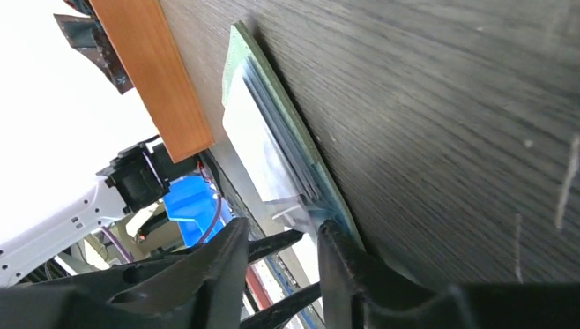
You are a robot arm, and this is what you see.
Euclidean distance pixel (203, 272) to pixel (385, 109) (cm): 5.6
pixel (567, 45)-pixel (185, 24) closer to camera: pixel (567, 45)
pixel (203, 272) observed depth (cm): 8.8
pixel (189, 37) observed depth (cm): 26.0
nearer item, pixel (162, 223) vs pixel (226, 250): pixel (226, 250)
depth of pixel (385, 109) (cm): 8.7
